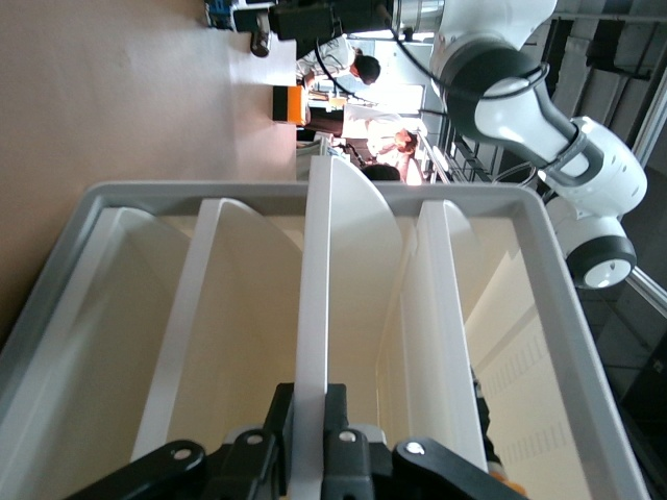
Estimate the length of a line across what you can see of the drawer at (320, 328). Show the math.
Real size ~ 28.7 cm
Edge pixels: (15, 328), (587, 328)
Size in pixels = 587 - 15 = 572 px
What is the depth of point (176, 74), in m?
0.380
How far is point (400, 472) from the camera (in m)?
0.106
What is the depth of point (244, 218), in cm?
25.0
